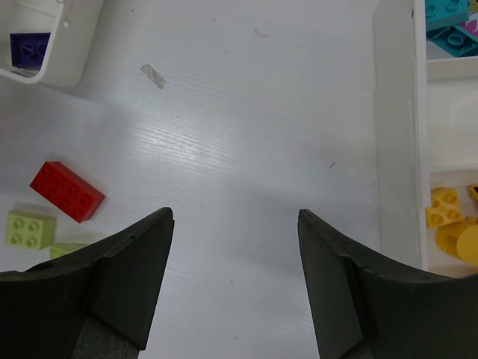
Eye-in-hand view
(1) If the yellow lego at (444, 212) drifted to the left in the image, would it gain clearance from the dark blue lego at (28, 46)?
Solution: no
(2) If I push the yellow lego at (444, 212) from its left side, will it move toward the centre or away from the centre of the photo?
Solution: away from the centre
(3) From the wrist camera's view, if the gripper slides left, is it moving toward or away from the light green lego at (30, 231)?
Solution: toward
